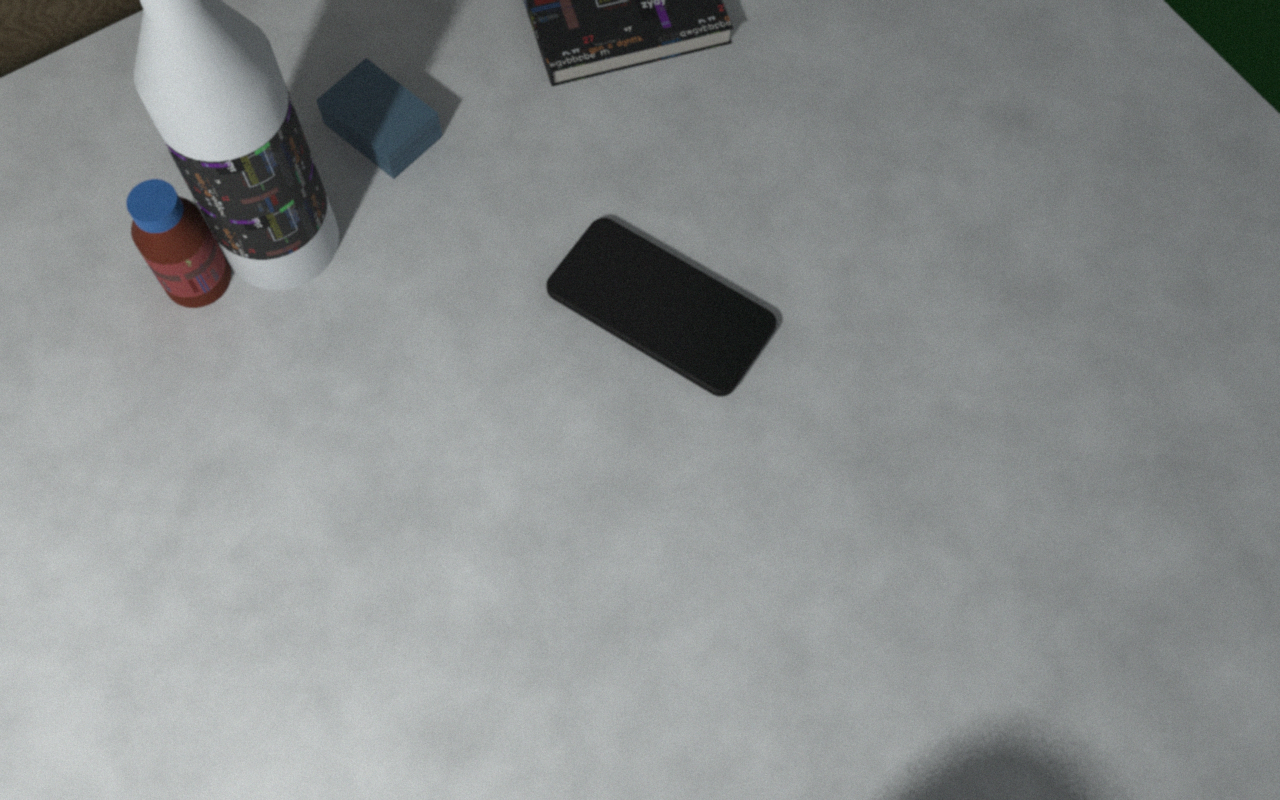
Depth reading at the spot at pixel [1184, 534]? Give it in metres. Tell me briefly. 0.844 m, roughly.
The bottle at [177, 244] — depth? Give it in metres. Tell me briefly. About 0.840 m from the camera.
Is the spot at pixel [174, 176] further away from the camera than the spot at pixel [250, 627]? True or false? True
